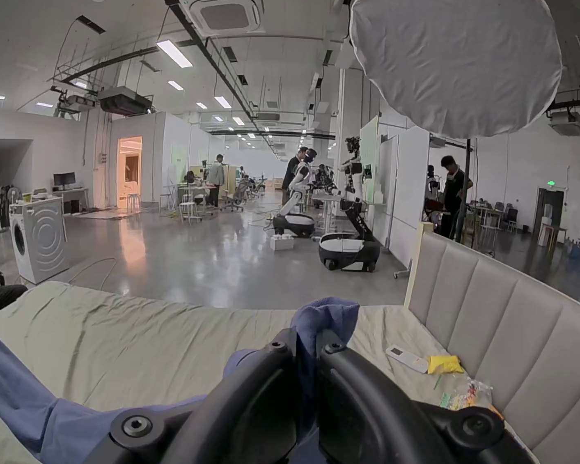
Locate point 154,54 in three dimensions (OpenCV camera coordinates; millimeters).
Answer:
(-3915, -4904, 4567)

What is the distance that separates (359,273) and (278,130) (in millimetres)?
6155

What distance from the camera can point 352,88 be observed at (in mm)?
5177

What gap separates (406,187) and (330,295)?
1703 mm

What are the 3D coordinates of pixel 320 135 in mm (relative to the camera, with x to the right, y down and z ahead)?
(914, -3019, 6830)

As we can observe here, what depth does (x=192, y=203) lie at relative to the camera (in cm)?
491.0

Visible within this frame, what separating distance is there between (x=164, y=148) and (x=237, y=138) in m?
2.317

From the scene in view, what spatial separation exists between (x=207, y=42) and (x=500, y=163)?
888.9 centimetres

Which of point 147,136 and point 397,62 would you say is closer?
point 397,62

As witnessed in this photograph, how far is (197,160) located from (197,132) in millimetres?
945

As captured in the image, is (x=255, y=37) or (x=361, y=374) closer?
(x=361, y=374)

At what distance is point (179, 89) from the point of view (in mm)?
6140

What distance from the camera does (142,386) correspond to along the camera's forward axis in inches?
18.17

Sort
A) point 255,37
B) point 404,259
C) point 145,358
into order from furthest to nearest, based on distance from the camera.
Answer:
point 255,37
point 404,259
point 145,358

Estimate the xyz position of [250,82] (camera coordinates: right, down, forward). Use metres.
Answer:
(-1.415, -4.996, 6.737)

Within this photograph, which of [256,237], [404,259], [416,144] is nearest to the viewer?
[416,144]

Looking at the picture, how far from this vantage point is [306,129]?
23.422 feet

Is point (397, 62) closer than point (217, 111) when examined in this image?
Yes

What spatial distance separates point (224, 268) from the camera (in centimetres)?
265.9

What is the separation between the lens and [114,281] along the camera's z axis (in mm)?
2046

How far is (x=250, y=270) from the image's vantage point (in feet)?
8.670

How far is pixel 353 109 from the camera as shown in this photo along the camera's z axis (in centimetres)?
530.2

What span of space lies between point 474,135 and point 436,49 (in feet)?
1.266
